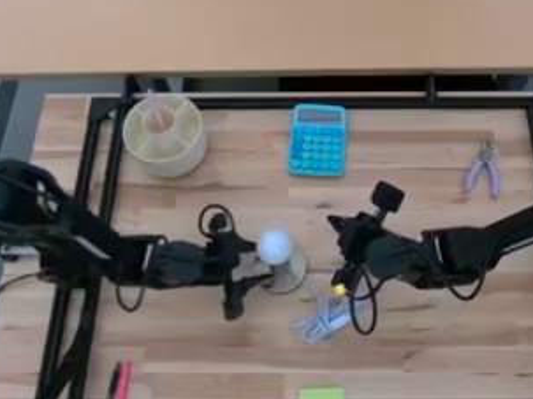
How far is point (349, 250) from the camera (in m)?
0.817
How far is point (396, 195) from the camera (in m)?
0.881
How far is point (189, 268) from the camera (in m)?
0.842
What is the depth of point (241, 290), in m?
0.942
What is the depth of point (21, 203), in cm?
69.8
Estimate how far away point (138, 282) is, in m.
0.865
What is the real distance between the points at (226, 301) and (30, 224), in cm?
32.7
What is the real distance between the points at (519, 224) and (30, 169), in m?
0.634
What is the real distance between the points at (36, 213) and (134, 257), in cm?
16.8
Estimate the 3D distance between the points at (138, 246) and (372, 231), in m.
0.371
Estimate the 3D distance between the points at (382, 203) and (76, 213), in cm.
43.8
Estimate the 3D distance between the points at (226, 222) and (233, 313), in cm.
15.8
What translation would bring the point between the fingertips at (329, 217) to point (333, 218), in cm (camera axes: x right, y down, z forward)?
0.6, 0.2, -1.5
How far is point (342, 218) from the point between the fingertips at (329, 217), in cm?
3.4
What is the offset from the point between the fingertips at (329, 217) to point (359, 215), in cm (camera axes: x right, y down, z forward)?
4.6, -0.7, -6.3
